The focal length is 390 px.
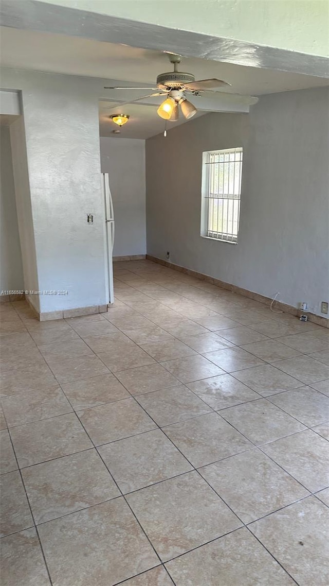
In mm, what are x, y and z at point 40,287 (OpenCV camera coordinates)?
(-1351, -64, 4270)

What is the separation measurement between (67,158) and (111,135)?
329 centimetres

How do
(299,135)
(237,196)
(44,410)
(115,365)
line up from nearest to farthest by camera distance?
(44,410)
(115,365)
(299,135)
(237,196)

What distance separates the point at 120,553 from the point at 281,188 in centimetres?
398

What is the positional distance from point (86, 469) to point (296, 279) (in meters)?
3.25

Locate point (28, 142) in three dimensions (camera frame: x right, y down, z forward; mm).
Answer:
(-1351, -1484, 3885)

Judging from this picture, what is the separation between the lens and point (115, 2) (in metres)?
1.36

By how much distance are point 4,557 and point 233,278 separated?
4.45 m

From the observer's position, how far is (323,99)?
153 inches

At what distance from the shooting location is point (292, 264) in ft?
14.7

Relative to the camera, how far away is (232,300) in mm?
5168

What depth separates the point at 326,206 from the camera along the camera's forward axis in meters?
3.99

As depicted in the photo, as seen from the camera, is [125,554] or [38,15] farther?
[125,554]

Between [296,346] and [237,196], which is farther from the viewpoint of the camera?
[237,196]

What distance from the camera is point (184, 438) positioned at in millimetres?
2350

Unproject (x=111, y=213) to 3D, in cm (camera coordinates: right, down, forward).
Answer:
(-63, -94, 462)

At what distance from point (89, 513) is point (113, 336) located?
87.7 inches

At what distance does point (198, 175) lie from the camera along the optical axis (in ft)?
19.7

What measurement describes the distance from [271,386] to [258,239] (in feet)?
8.08

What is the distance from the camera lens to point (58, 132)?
3986 millimetres

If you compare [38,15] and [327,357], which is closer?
[38,15]

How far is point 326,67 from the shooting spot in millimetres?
2006

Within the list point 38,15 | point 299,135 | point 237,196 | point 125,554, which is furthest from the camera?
point 237,196
